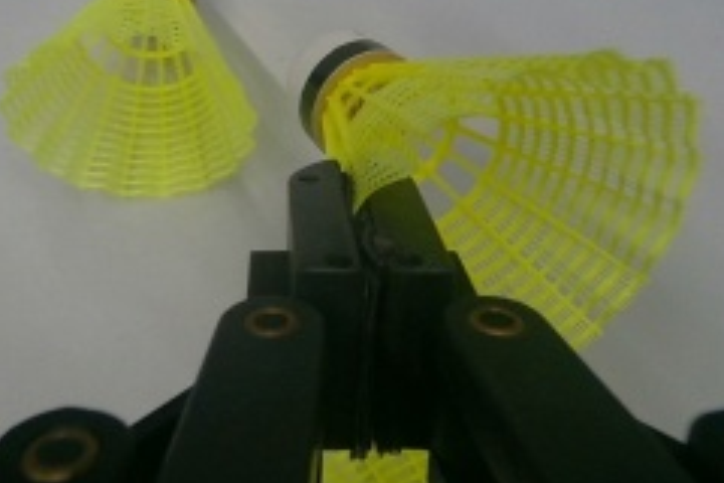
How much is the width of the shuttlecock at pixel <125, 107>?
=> 2.8in, roughly.
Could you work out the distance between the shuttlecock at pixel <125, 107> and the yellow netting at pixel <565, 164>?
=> Around 5.2in.
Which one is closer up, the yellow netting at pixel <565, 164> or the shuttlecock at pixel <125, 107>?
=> Going with the yellow netting.
